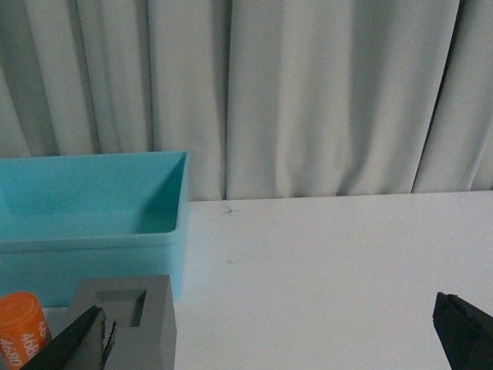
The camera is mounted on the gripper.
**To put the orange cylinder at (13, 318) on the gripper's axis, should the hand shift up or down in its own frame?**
down

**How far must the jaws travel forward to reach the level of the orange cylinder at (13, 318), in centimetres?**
18.7

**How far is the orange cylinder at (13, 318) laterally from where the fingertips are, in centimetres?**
19.0 to the left

